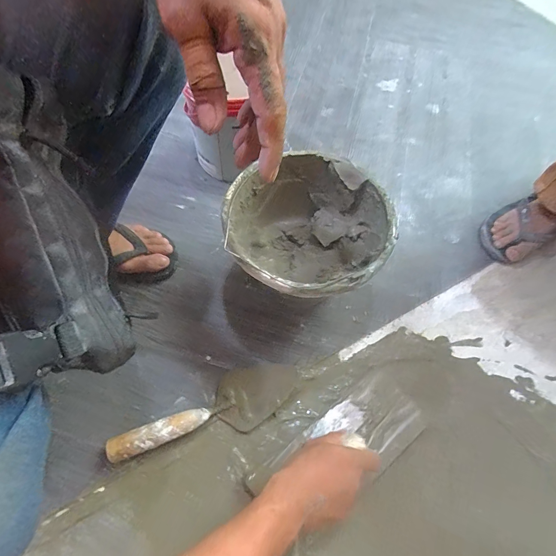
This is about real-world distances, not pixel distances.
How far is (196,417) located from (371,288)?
375 millimetres

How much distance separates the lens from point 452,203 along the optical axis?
729 millimetres

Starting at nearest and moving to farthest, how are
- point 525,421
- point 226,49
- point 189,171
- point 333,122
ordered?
point 226,49
point 525,421
point 189,171
point 333,122

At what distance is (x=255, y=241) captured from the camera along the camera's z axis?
55.9 centimetres

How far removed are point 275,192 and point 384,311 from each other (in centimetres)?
29.1

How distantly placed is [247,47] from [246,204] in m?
0.341

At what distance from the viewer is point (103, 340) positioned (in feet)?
0.813

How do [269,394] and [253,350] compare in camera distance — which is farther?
[253,350]

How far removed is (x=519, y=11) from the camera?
1134 millimetres

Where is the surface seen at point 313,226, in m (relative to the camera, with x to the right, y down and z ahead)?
(0.064, -0.094, 0.597)

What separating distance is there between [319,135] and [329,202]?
37.8 cm

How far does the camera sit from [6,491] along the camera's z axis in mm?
166

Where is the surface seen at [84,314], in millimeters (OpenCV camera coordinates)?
(-145, 27, 243)

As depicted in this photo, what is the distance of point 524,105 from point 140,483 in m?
1.238

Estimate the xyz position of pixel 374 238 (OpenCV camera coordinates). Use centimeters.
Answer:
(14.7, -6.1, 50.5)

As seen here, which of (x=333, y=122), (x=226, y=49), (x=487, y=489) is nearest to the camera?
(x=226, y=49)

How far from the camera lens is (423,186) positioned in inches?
30.03

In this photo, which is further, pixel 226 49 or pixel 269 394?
pixel 269 394

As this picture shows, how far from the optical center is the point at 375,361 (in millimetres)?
557

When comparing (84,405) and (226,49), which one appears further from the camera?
(84,405)

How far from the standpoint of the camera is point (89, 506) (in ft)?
1.435

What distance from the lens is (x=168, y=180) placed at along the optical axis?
0.717 m

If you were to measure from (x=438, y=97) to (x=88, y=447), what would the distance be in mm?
1102
